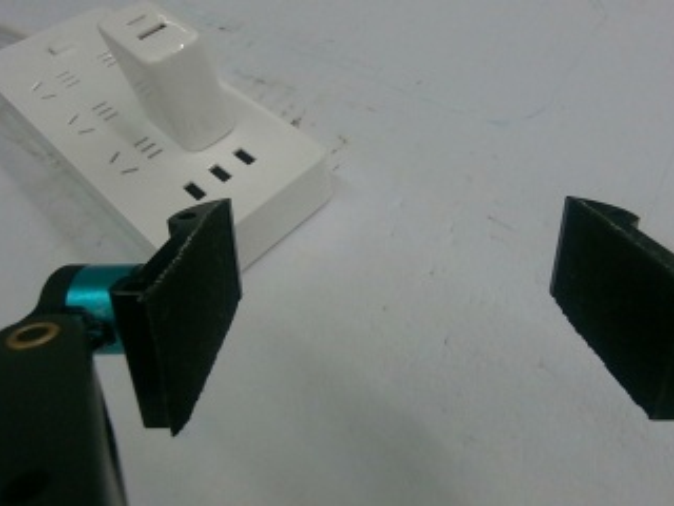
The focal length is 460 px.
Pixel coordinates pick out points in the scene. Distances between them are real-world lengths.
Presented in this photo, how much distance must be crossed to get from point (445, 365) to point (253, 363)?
7.7cm

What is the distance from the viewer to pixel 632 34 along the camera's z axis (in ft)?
0.930

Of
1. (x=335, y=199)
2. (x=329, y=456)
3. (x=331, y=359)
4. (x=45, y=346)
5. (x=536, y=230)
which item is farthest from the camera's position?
(x=335, y=199)

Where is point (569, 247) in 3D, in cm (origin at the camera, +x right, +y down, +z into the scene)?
(5.5, -0.1, 10.4)

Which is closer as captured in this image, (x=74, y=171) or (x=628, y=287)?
(x=628, y=287)

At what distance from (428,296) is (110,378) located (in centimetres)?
13.5

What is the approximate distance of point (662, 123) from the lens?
237 mm

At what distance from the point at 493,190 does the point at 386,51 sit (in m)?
0.134

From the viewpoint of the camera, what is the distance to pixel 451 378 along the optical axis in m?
0.175

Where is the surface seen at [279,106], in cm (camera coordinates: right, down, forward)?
(-3.4, -8.8, 27.7)

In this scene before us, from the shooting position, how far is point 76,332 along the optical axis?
2.83 inches

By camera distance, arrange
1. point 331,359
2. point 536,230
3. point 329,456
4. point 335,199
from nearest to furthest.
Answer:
point 329,456 < point 331,359 < point 536,230 < point 335,199

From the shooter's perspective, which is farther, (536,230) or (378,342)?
(536,230)

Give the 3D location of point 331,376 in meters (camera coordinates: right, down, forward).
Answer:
(-0.002, 0.049, 0.180)

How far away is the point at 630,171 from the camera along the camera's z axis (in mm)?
222

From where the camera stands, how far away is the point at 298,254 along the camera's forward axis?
21.5 cm

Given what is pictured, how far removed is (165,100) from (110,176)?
0.149 feet

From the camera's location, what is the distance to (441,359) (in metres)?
0.180

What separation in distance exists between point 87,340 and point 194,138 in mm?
154

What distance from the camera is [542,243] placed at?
0.205 meters

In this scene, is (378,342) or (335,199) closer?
(378,342)

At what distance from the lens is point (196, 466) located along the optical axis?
16.5cm
